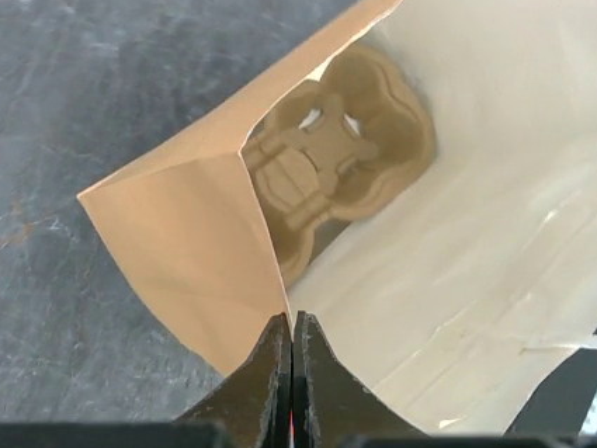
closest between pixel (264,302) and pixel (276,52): pixel (264,302)
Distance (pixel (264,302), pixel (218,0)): 361 millimetres
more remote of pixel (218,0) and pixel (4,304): pixel (218,0)
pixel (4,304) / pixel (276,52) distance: 277 millimetres
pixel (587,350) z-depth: 440 millimetres
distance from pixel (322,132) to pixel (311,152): 15 millimetres
